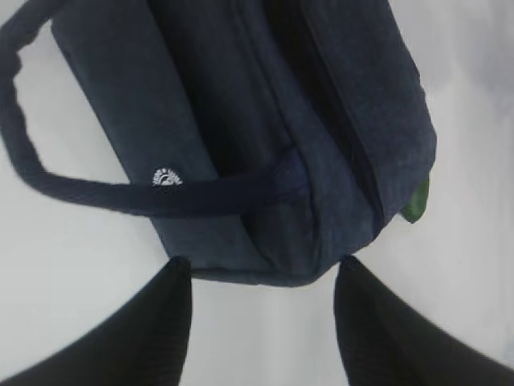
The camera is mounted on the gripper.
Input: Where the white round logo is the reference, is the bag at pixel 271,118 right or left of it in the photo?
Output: right
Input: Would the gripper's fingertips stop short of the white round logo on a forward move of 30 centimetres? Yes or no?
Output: No
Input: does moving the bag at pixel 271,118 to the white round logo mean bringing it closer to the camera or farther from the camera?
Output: farther
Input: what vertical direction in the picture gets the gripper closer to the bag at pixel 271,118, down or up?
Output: up
